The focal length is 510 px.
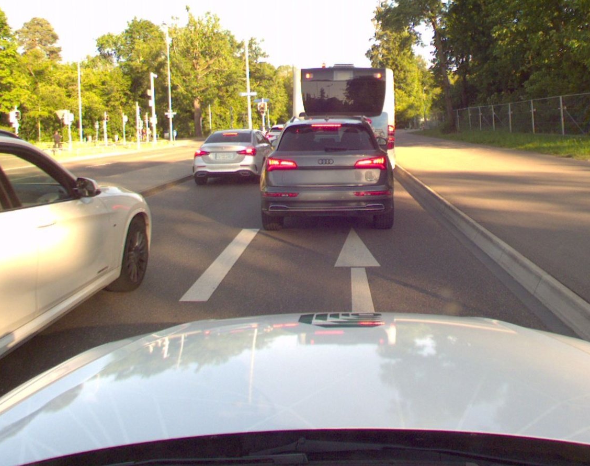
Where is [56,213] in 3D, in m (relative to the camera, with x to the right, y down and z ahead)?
(-1.60, -0.15, 3.62)

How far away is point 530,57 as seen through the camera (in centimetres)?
3174

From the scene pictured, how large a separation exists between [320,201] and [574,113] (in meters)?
21.8

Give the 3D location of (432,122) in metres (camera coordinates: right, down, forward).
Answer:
(15.75, -12.21, 55.66)

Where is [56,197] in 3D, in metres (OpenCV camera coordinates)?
(-1.67, -0.27, 3.75)

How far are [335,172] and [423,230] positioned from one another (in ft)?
4.97

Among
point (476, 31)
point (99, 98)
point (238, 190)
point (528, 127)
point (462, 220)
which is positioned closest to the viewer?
point (462, 220)

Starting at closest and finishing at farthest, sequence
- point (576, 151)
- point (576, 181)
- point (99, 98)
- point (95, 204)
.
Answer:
point (95, 204) → point (576, 181) → point (576, 151) → point (99, 98)

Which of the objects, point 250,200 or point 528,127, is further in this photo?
point 528,127

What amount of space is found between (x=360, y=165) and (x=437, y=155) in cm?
1248

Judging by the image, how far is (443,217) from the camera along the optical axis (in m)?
8.02

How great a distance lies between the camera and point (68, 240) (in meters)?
3.74

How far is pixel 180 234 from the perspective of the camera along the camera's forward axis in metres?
7.38

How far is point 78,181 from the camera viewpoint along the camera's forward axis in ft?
12.1

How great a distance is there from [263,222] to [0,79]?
77.3m

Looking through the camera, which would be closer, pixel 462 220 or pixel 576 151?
pixel 462 220

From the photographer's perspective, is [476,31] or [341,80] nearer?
[341,80]

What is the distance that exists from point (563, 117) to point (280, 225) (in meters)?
19.7

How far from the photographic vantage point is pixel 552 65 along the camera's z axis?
24.9m

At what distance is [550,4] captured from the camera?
24.8m

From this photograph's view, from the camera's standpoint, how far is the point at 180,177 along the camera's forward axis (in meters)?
14.3

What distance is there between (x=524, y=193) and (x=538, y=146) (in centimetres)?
1073

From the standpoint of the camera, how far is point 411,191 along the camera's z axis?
11.0 metres
